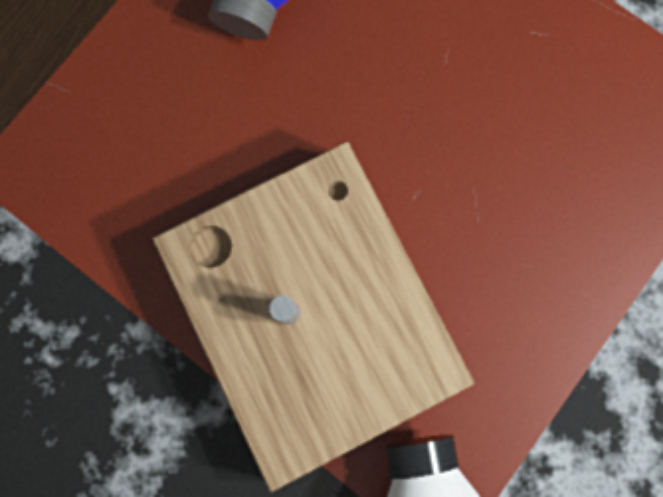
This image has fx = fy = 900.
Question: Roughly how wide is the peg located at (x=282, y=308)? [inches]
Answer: 0.4

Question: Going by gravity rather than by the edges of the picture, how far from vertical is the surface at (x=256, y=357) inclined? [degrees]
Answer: 90

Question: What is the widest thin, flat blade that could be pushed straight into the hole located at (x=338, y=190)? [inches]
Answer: 0.4

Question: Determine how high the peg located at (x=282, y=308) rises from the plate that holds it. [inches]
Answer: 1.4

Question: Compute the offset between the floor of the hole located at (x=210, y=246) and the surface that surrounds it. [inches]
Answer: 0.4

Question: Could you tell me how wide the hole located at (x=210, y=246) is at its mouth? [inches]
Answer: 0.7

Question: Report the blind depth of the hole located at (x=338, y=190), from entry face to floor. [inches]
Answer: 0.4

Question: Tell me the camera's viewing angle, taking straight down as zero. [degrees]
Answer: 7

